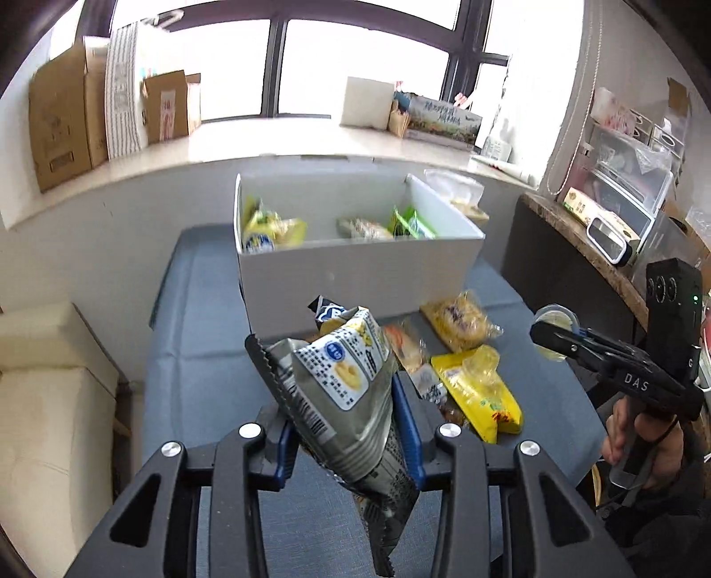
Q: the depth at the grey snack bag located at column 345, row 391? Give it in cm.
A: Approximately 8.3 centimetres.
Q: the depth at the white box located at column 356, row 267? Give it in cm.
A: Approximately 26.9 centimetres.
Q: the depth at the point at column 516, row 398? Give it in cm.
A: Approximately 28.6 centimetres.
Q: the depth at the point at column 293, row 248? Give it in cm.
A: Approximately 22.9 centimetres.
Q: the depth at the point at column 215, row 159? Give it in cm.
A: Approximately 38.0 centimetres.
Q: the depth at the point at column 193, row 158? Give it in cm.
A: Approximately 38.3 centimetres.
